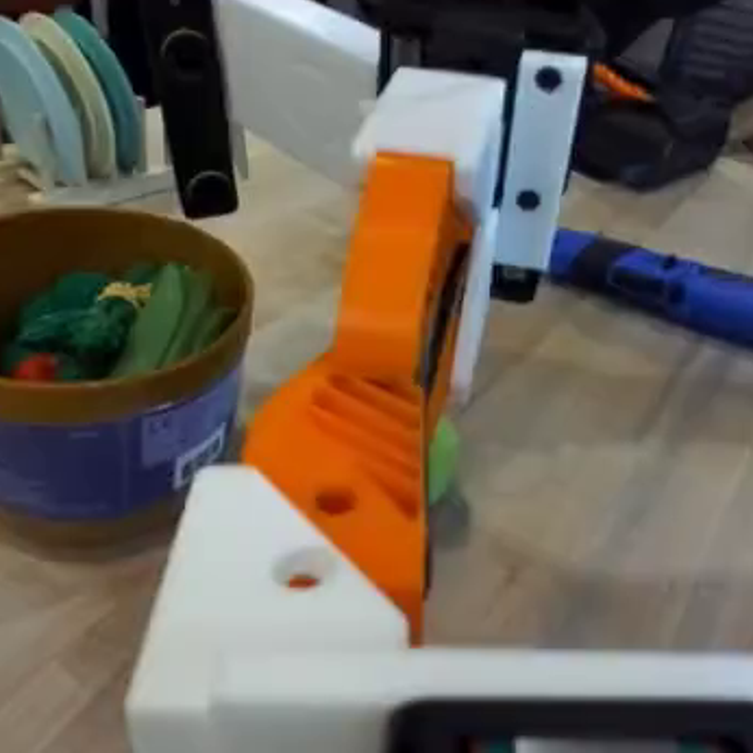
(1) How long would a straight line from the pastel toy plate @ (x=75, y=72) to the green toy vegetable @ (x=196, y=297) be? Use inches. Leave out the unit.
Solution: 11.0
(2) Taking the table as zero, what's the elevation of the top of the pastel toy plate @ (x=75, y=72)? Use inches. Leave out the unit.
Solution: 4.6
